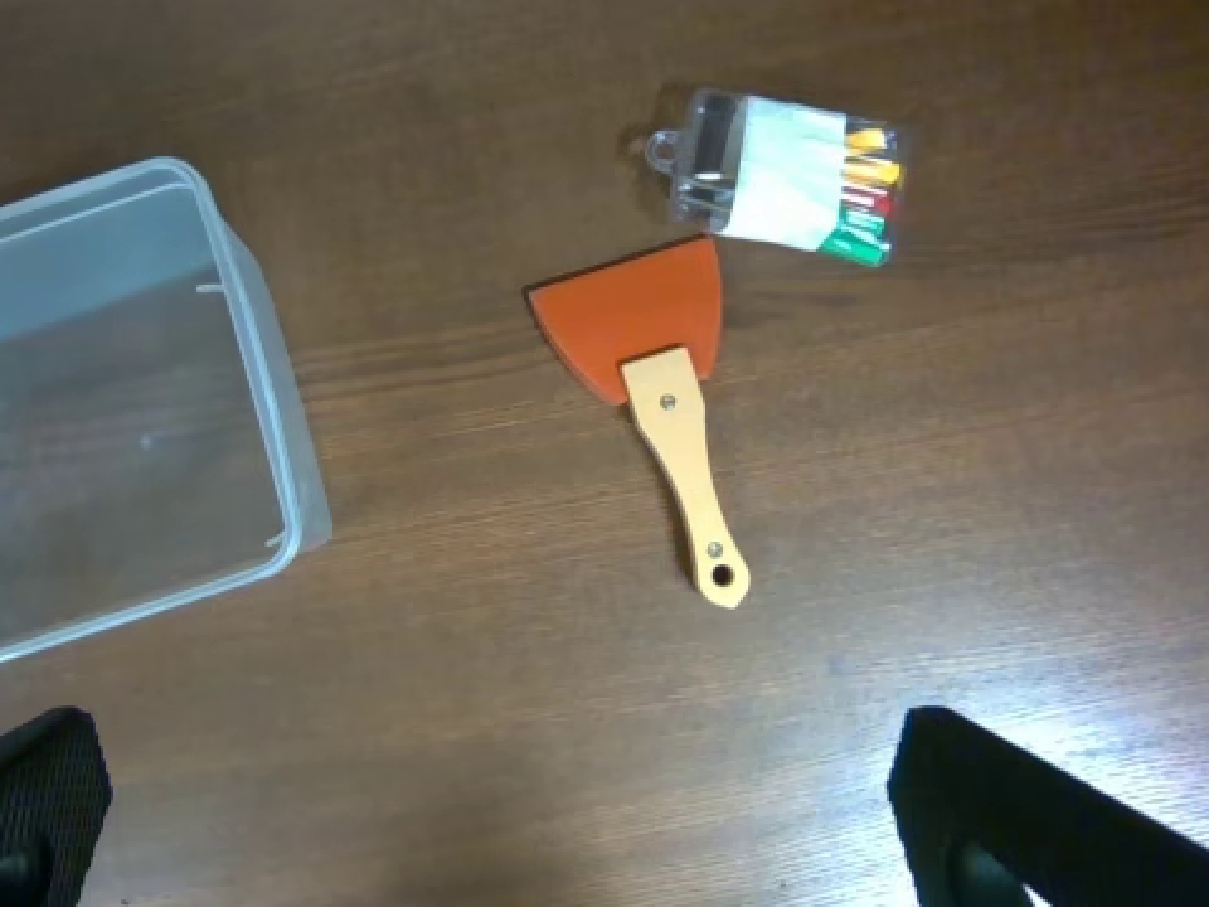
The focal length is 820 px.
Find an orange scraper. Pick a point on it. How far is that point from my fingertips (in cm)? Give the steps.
Where the fingertips would meet: at (484, 751), depth ≈ 9.5 cm
Orange scraper: at (630, 316), depth ≈ 41.9 cm
Forward = object depth - fingertip depth = 41.9 - 9.5 = 32.4 cm
Right of the fingertips ≈ 7.4 cm
Down from the fingertips ≈ -10.4 cm
Straight-line distance = sqrt(forward^2 + right^2 + down^2) = sqrt(32.4^2 + 7.4^2 + (-10.4)^2) = 34.8 cm
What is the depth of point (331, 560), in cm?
42.8
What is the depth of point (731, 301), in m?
0.424
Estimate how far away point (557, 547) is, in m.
0.419
